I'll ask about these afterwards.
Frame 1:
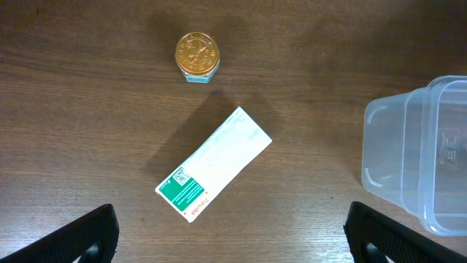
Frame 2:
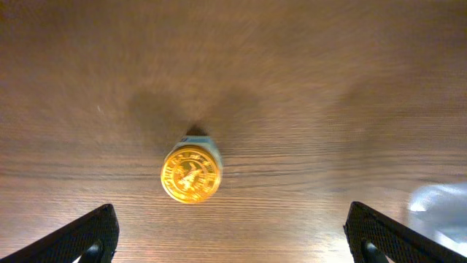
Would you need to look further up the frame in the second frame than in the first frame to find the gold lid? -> no
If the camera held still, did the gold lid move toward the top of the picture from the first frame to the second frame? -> no
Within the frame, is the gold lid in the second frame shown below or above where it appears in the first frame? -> below
